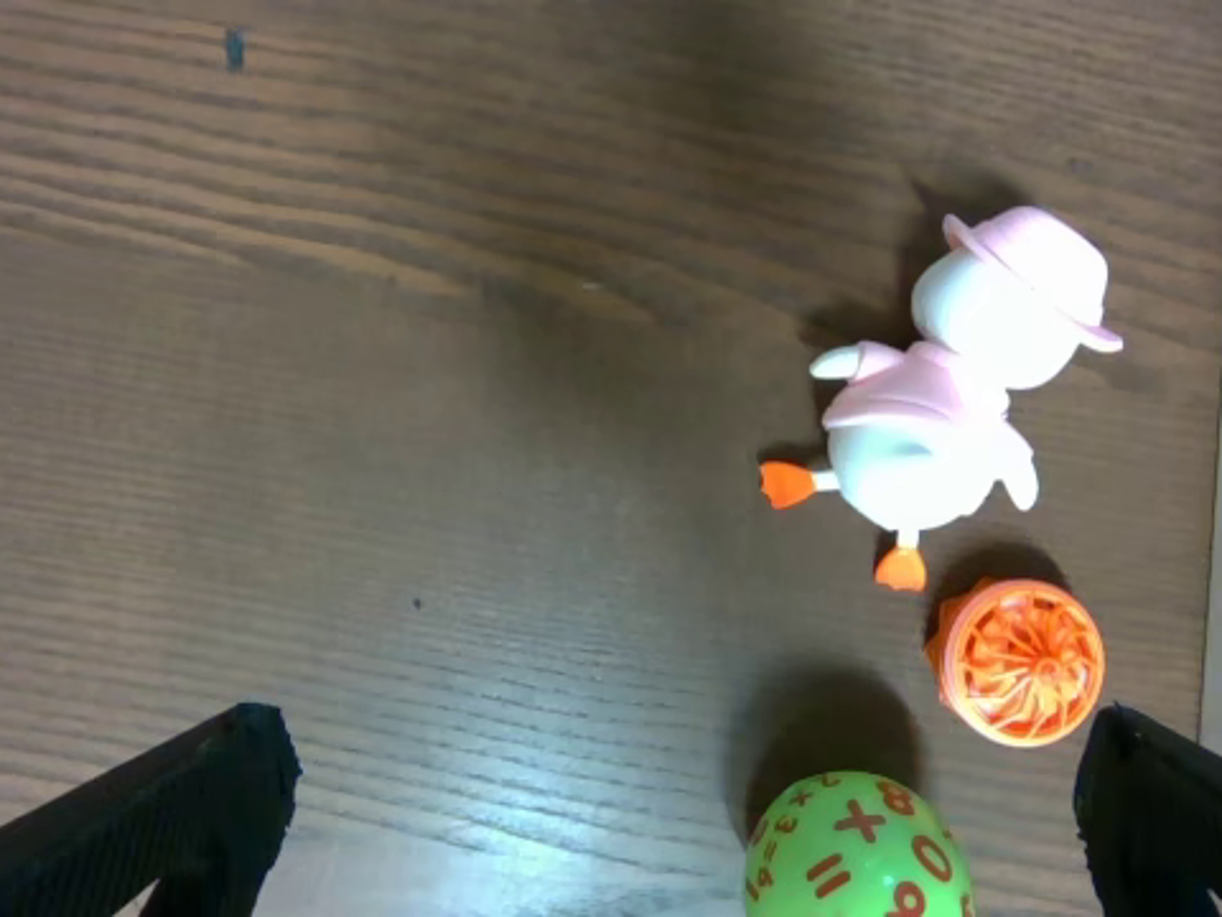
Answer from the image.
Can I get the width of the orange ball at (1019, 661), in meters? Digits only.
0.054
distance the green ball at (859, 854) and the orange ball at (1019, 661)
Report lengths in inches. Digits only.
3.2
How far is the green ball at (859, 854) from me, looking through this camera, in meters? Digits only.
0.218
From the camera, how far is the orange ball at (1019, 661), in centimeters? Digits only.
25.6
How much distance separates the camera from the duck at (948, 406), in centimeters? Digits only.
23.8
